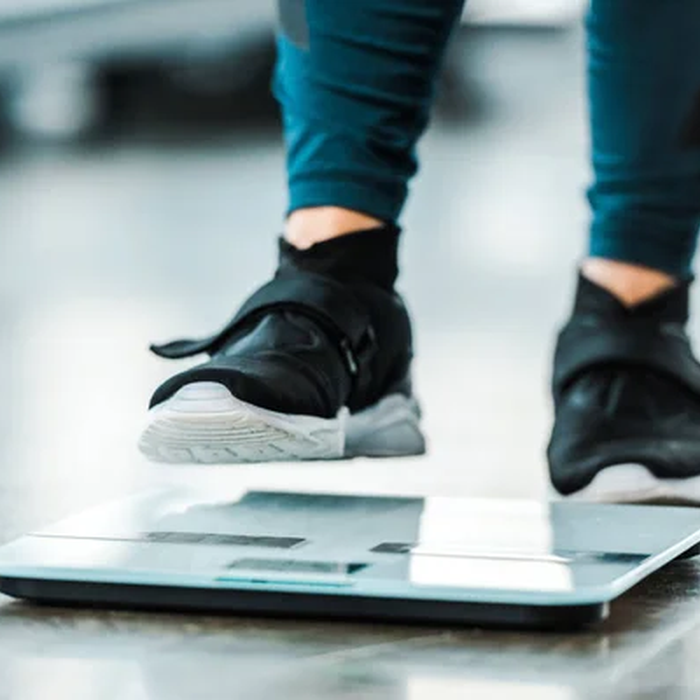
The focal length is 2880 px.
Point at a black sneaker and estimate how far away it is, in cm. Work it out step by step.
Position in the image: (298, 370)
Edge pixels: (147, 454), (406, 310)
Apparent size = √((406 - 147)² + (454 - 310)²) = 296 px
True size ≈ 17.9 cm
Distance from the camera = focal length × true size / apparent size = 2880 × 17.9 / 296 = 174.2 cm
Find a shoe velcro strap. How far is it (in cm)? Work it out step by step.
Position in the image: (298, 301)
Edge pixels: (149, 347), (364, 308)
Apparent size = √((364 - 149)² + (347 - 308)²) = 219 px
True size ≈ 13.4 cm
Distance from the camera = focal length × true size / apparent size = 2880 × 13.4 / 219 = 176.2 cm
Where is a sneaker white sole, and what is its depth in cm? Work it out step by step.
Position in the image: (272, 431)
Edge pixels: (142, 431), (422, 438)
Apparent size = √((422 - 142)² + (438 - 431)²) = 280 px
True size ≈ 16.2 cm
Distance from the camera = focal length × true size / apparent size = 2880 × 16.2 / 280 = 166.6 cm
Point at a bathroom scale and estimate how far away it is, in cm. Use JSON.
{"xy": [352, 557], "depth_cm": 148.5}
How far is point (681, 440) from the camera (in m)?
1.784
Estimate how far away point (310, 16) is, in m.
1.839
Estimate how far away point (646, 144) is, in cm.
183.9
